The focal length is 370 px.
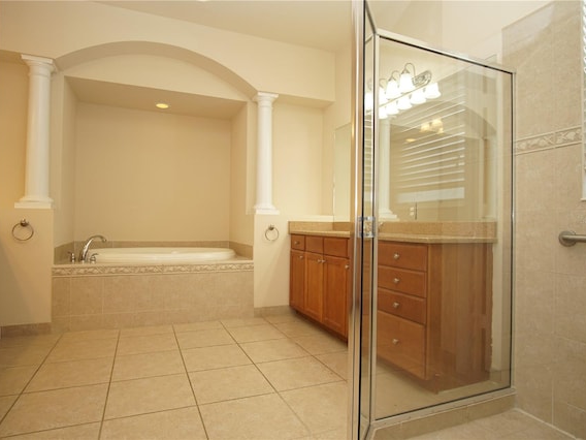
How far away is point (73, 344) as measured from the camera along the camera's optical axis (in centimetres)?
249

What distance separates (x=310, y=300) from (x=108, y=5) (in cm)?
292

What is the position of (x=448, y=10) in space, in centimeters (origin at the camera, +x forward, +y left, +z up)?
(212, -89, 120)

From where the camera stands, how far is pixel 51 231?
9.09 ft

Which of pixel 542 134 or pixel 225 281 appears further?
pixel 225 281

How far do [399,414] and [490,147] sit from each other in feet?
4.20

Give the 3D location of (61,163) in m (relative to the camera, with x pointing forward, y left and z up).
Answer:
(3.08, 1.96, 0.48)

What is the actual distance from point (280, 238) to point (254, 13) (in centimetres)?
195

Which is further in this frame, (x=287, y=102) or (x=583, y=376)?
(x=287, y=102)

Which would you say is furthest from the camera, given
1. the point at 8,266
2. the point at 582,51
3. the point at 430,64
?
the point at 8,266

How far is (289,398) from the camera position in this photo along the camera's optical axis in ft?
5.83

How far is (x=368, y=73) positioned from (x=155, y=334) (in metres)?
2.37

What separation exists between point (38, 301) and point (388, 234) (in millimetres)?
2616

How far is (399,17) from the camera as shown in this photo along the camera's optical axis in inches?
71.1

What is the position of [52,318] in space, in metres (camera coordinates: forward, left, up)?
(2.73, 1.81, -0.74)

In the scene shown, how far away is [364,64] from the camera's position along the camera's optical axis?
132 cm

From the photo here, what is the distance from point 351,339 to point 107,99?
11.6ft

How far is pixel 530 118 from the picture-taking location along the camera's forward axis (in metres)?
1.65

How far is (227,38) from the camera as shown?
132 inches

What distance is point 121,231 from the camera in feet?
12.9

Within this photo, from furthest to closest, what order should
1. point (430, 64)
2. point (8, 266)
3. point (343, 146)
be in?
point (343, 146) → point (8, 266) → point (430, 64)

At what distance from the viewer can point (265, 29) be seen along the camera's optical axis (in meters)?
3.33

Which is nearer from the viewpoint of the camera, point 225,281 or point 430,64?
point 430,64
